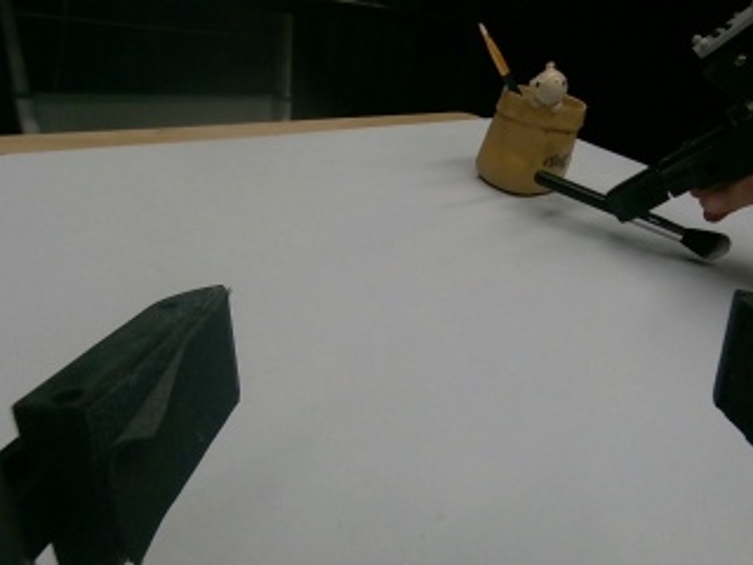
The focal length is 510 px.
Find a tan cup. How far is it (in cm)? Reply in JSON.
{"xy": [528, 142], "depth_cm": 41.9}
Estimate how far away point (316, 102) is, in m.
1.954
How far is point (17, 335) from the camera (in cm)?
19.9
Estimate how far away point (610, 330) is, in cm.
28.7
